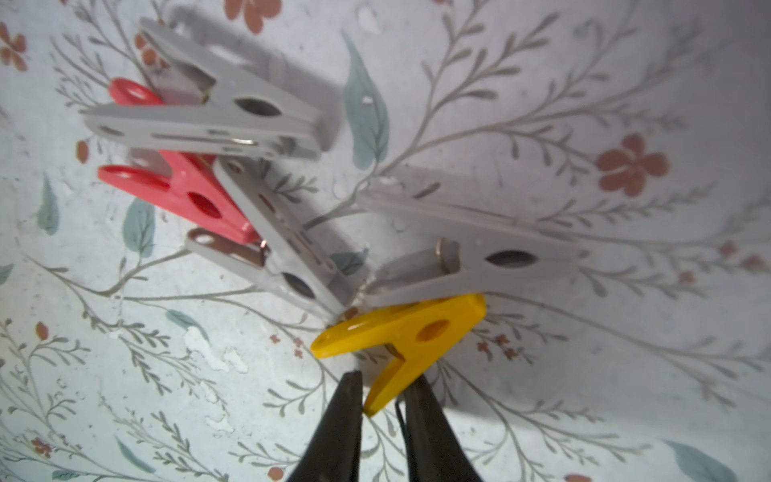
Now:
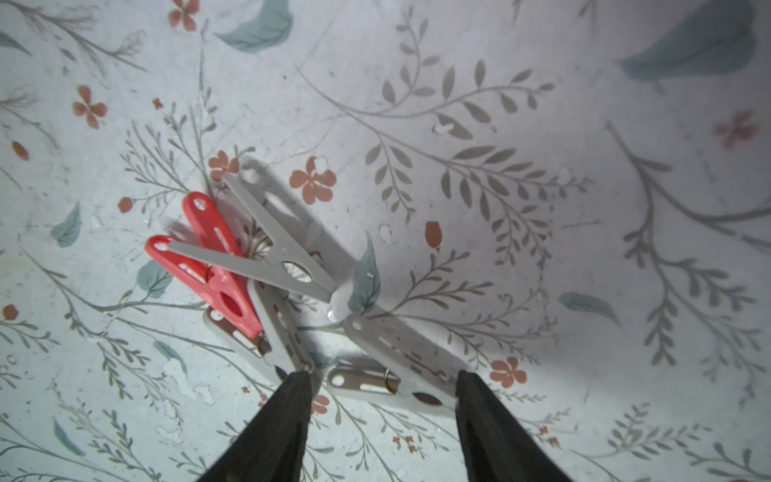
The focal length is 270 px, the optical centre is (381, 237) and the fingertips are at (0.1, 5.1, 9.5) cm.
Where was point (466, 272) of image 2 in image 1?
[506, 17]
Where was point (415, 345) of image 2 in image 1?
[466, 184]
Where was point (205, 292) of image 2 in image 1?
[172, 202]
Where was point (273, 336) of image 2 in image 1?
[267, 229]
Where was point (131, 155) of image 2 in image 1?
[65, 83]
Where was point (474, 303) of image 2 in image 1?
[536, 66]
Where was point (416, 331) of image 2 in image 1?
[459, 160]
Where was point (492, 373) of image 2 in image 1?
[602, 179]
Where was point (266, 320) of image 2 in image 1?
[251, 209]
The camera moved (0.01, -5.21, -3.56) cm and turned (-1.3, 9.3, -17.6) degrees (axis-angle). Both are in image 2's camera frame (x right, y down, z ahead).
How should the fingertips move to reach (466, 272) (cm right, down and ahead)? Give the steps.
Match in image 1: (506, 17)
Lens distortion: small
Corrected for the turn = (506, 17) rotated by (1.3, -9.3, 17.6) degrees = (515, 63)
Shift in y = 63 − 272 = -209 px
Pixels from centre = 63 − 237 = -174 px
Depth = (focal length × move down − pixels from centre × move ahead) / shift = (270 × (-5.21) − (-174) × (-3.56)) / (-209) = (-1406.7 − 619.44) / (-209) = -2026.14 / (-209) = 9.7 cm
Right of the camera = (x − centre x) × depth / focal length = (466 − 381) × 9.7 / 270 = 3.1 cm
Down from the camera = (y − centre y) × depth / focal length = (272 − 237) × 9.7 / 270 = 1.3 cm
Offset = (right, down, depth) − fingertips = (3.1, 1.3, 9.7) − (0.1, 5.1, 9.5) = (3.0, -3.8, 0.2) cm
Between the fingers? no
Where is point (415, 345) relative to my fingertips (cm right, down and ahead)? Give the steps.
Match in image 1: (466, 184)
Lens distortion: small
Corrected for the turn = (466, 184) rotated by (1.3, -9.3, 17.6) degrees = (433, 201)
Shift in y = 201 − 345 = -144 px
Pixels from centre = 201 − 237 = -36 px
Depth = (focal length × move down − pixels from centre × move ahead) / shift = (270 × (-5.21) − (-36) × (-3.56)) / (-144) = (-1406.7 − 128.16) / (-144) = -1534.86 / (-144) = 10.7 cm
Right of the camera ≈ 1.3 cm
Down from the camera ≈ 4.0 cm
Offset = (right, down, depth) − fingertips = (1.3, 4.0, 10.7) − (0.1, 5.1, 9.5) = (1.2, -1.1, 1.2) cm
Between the fingers? no
